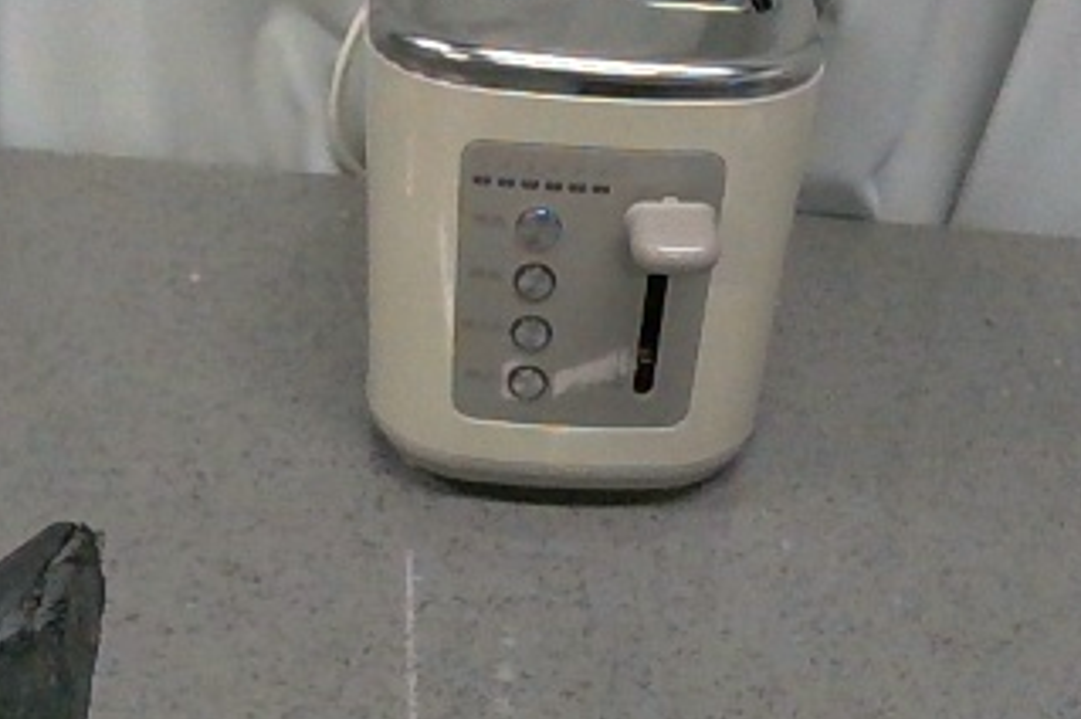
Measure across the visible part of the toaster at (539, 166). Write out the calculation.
Physical size ≈ 14.2 cm
Edges: (367, 166), (801, 166)
Size in pixels = 801 - 367 = 434 px
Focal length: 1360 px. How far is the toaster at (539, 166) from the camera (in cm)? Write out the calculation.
Depth = focal length · physical size / size in pixels = 1360 · 14.2 / 434 = 44.5 cm
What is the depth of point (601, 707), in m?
0.436
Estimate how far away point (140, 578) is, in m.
0.472
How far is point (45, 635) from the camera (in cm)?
8.8
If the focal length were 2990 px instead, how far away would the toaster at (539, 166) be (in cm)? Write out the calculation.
Depth = focal length · physical size / size in pixels = 2990 · 14.2 / 434 = 97.8 cm
